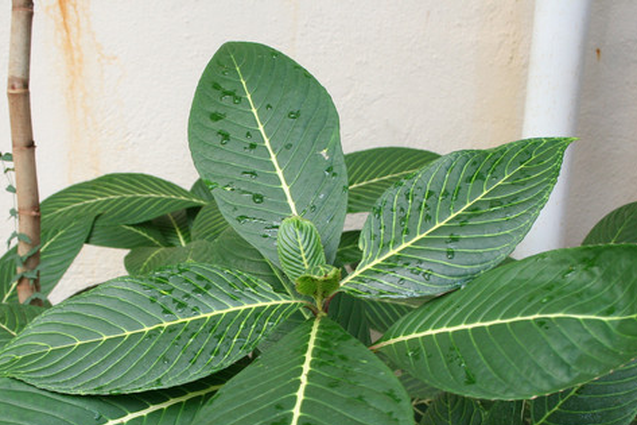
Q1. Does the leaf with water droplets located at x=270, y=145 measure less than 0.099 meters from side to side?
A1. yes

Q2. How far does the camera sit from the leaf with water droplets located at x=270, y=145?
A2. 0.559 meters

